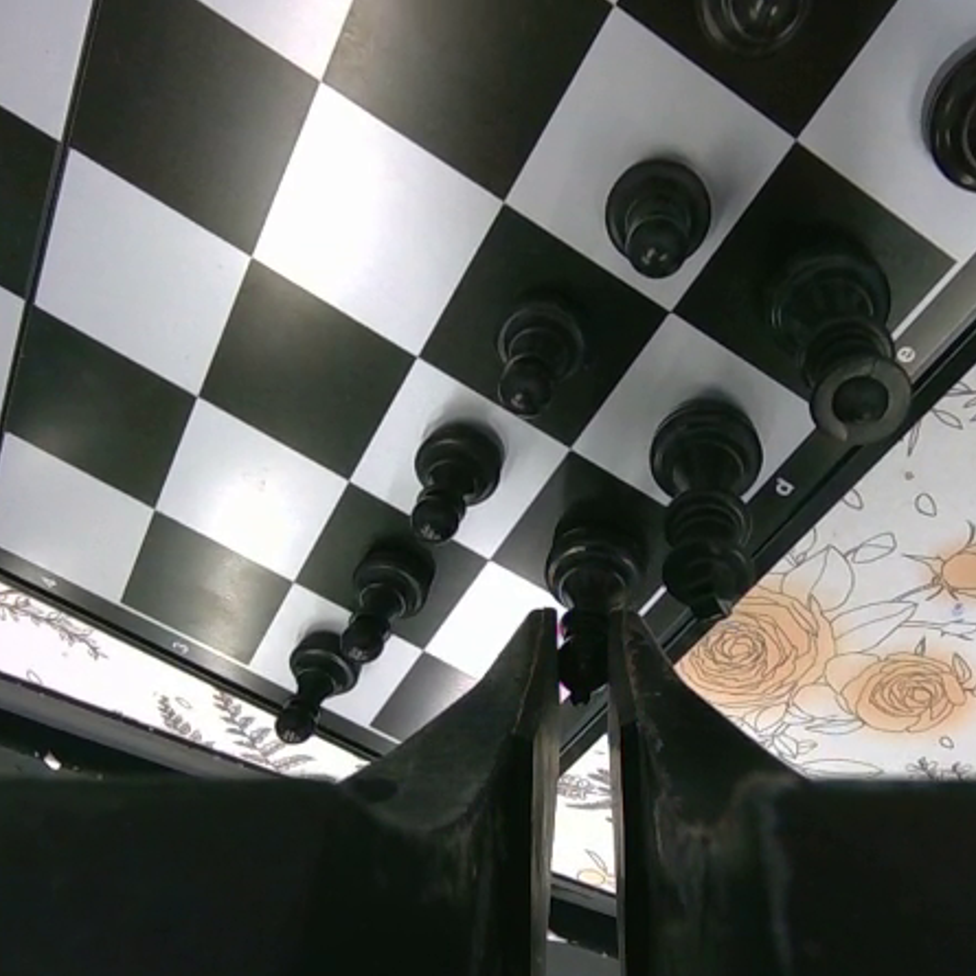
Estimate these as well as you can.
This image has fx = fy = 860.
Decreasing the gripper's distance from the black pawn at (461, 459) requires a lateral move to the left.
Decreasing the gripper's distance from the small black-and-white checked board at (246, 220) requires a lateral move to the left.
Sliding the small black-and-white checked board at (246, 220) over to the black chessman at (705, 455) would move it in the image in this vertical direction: down.
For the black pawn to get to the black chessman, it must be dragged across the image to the right.
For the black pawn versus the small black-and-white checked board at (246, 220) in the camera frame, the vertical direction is down.
